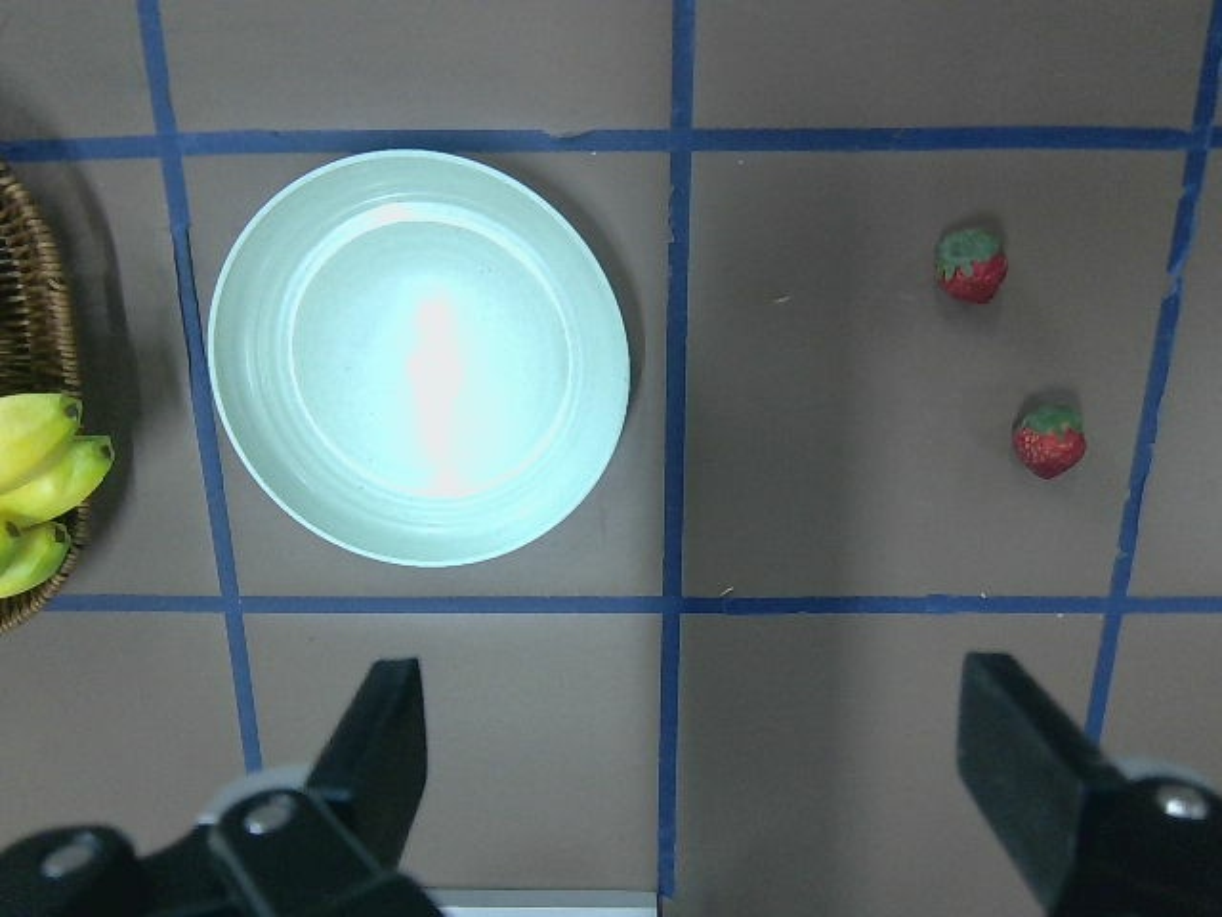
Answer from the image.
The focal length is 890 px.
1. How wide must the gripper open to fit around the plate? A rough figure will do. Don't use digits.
twenty centimetres
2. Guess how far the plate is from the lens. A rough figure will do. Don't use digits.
forty-four centimetres
